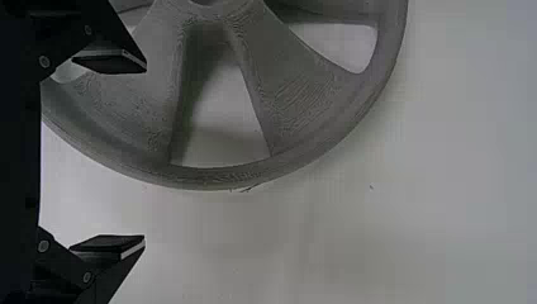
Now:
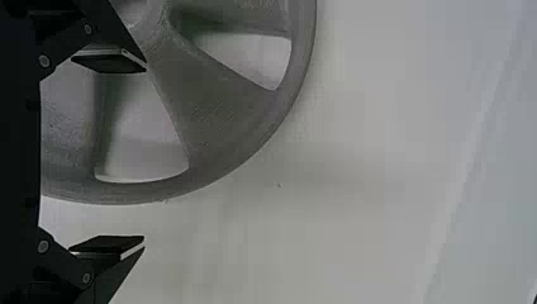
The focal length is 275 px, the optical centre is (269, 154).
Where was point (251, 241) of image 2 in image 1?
[339, 254]
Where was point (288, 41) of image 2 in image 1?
[371, 28]
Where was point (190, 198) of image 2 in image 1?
[269, 195]
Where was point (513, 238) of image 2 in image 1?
out of view
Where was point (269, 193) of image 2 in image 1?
[358, 193]
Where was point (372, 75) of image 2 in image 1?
[467, 60]
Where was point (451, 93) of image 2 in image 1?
out of view
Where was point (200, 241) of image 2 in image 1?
[279, 250]
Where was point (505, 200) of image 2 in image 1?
out of view
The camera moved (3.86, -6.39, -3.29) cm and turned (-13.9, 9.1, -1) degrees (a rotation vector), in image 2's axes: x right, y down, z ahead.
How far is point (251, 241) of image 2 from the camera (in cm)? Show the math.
In image 1: (339, 254)
Lens distortion: small
With the camera's turn undone = (339, 254) rotated by (13.9, -9.1, 1) degrees = (290, 182)
Disparity in y = 182 − 241 = -59 px
Pixels from centre = 182 − 154 = 28 px
Depth = (focal length × move down − pixels from centre × move ahead) / disparity = (275 × (-6.39) − 28 × (-3.29)) / (-59) = (-1757.25 − (-92.12)) / (-59) = -1665.13 / (-59) = 28.2 cm
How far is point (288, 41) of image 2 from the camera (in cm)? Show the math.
In image 1: (371, 28)
Lens distortion: small
With the camera's turn undone = (371, 28) rotated by (13.9, -9.1, 1) degrees = (338, -54)
Disparity in y = -54 − 41 = -95 px
Pixels from centre = -54 − 154 = -208 px
Depth = (focal length × move down − pixels from centre × move ahead) / disparity = (275 × (-6.39) − (-208) × (-3.29)) / (-95) = (-1757.25 − 684.32) / (-95) = -2441.57 / (-95) = 25.7 cm
